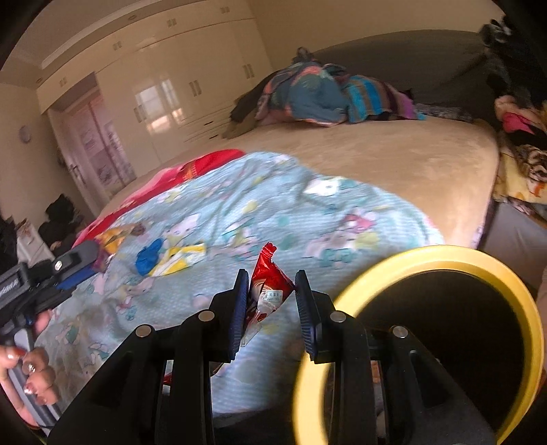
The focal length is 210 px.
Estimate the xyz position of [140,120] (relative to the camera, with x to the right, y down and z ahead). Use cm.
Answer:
(-169.7, -133.6, 206.8)

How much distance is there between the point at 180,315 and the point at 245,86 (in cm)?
307.9

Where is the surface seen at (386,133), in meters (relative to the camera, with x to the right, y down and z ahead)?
(0.438, -0.347, 0.663)

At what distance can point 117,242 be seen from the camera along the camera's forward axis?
0.473 feet

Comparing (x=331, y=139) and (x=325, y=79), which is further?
(x=325, y=79)

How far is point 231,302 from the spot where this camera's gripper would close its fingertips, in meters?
0.04

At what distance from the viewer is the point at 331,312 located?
0.08 metres

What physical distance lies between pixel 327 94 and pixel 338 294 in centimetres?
101.7

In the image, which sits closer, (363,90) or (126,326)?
(126,326)

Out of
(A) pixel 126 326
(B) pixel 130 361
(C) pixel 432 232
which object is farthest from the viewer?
(C) pixel 432 232

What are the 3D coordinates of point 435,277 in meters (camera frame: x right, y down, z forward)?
(0.178, 0.058, 0.173)

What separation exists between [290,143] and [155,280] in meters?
0.76

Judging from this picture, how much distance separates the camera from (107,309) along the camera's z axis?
0.28 m

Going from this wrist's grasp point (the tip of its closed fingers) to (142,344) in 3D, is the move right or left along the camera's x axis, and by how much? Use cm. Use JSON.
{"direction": "left", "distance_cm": 4.9}

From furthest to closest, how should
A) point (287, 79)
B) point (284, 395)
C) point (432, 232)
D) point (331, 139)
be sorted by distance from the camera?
point (287, 79) → point (331, 139) → point (432, 232) → point (284, 395)

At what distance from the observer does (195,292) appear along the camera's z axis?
0.887 ft

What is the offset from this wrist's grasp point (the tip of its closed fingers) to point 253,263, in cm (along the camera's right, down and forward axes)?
(-2.8, 1.9, 17.0)

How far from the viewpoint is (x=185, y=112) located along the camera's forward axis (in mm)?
2320

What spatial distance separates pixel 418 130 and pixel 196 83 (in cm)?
269.2

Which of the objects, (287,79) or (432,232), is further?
(287,79)

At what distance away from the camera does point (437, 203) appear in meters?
0.30

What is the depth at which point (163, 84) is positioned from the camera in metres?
2.00

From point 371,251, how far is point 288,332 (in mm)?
137

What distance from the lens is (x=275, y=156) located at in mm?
640

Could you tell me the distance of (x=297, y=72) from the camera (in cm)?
99.8

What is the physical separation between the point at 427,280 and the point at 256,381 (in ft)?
0.69

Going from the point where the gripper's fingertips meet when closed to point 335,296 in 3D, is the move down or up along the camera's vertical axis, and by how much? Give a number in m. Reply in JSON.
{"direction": "down", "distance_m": 0.039}
